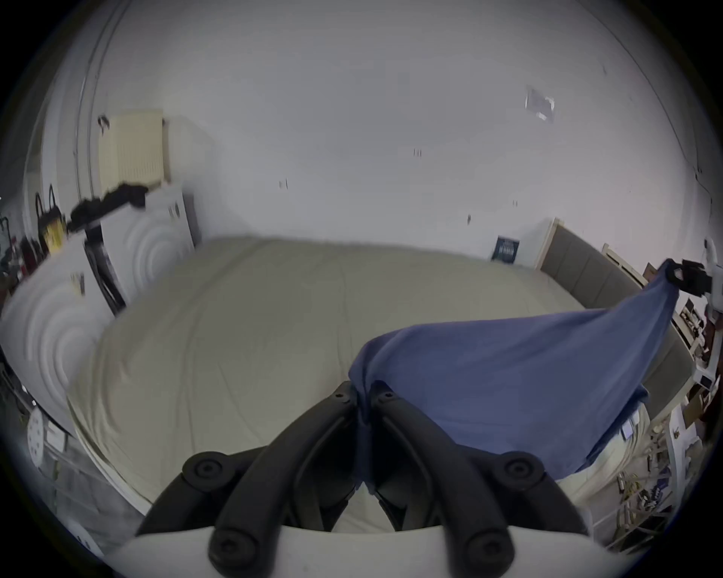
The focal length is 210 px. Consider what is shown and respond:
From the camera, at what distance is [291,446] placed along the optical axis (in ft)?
0.18

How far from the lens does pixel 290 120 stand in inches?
31.09

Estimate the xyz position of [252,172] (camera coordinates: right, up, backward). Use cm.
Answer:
(-58.5, 62.7, -93.6)

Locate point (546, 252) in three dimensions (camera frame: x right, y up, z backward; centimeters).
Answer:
(117.7, 23.9, -101.5)

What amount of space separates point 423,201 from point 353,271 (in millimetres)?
517

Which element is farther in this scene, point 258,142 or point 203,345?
point 258,142

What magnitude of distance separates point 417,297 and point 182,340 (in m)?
0.81

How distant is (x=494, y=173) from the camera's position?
0.87 meters

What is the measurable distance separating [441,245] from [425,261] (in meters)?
0.19

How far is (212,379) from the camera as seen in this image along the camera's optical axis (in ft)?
1.36

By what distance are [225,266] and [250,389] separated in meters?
0.68

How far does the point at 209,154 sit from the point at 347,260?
104.0 cm

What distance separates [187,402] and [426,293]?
0.83m

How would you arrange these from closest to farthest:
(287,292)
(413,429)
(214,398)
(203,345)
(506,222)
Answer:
1. (413,429)
2. (214,398)
3. (203,345)
4. (287,292)
5. (506,222)

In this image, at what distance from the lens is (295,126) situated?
0.81 meters

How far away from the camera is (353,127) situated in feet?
2.67

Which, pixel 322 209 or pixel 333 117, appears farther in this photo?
pixel 322 209

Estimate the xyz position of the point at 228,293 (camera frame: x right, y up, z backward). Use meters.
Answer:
(-0.503, -0.013, -0.704)

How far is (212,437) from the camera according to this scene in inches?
11.85

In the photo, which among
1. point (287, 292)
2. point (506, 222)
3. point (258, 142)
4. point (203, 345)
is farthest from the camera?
point (506, 222)

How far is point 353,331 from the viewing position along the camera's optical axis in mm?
601

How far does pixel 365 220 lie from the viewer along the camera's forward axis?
1.07m

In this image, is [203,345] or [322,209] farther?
[322,209]
